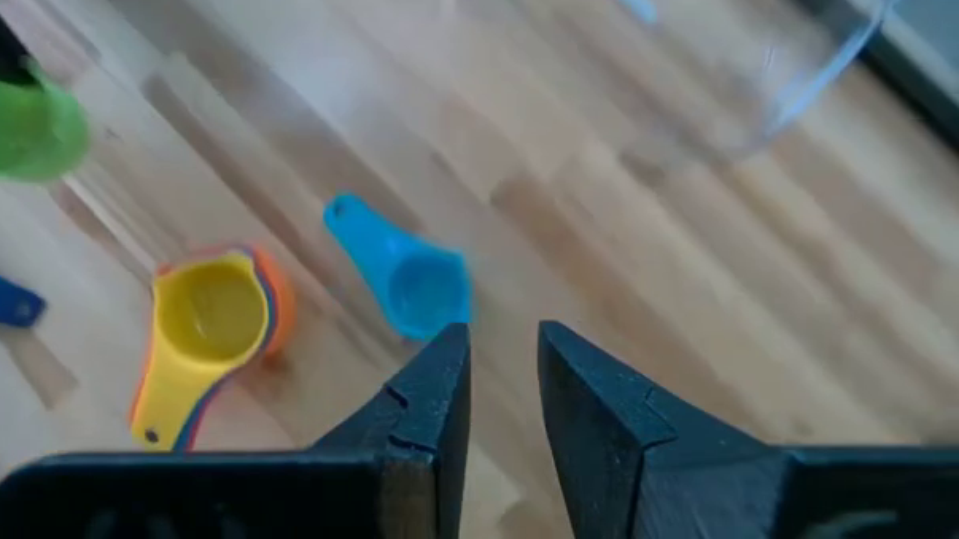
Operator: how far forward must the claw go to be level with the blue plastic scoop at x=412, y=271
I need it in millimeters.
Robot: Approximately 242 millimeters
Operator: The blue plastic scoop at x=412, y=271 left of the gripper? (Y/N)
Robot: Y
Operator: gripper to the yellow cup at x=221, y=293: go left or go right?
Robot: Left
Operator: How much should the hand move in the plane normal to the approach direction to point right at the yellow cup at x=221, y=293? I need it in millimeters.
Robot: Left 175 millimeters, down 92 millimeters
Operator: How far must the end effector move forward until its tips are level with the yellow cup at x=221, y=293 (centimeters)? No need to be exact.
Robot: Approximately 22 centimeters
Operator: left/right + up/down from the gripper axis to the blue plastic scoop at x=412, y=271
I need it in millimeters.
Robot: Left 46 millimeters, down 84 millimeters
